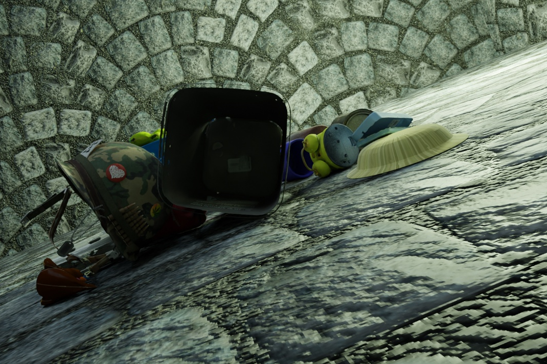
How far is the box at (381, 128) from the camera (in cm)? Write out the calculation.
Edge pixels: (352, 143), (410, 116)
Physical span across the line of sight ≈ 11.7 cm
Span in pixels = √((410 - 352)² + (143 - 116)²) = 64 px
Focal length ≈ 470 px
Distance from the camera = focal length × physical span / span in pixels = 470 × 11.7 / 64 = 85.9 cm
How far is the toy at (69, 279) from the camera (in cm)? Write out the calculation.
Edge pixels: (36, 285), (95, 286)
Physical span across the line of sight ≈ 9.1 cm
Span in pixels = √((95 - 36)² + (286 - 285)²) = 59 px
Distance from the camera = focal length × physical span / span in pixels = 470 × 9.1 / 59 = 72.5 cm
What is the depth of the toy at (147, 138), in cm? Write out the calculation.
Edge pixels: (129, 140), (161, 135)
Physical span across the line of sight ≈ 7.9 cm
Span in pixels = √((161 - 129)² + (140 - 135)²) = 32 px
Distance from the camera = focal length × physical span / span in pixels = 470 × 7.9 / 32 = 116.0 cm
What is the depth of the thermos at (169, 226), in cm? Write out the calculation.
Edge pixels: (107, 227), (206, 215)
Physical span across the line of sight ≈ 19.5 cm
Span in pixels = √((206 - 107)² + (227 - 215)²) = 100 px
Distance from the camera = focal length × physical span / span in pixels = 470 × 19.5 / 100 = 91.7 cm
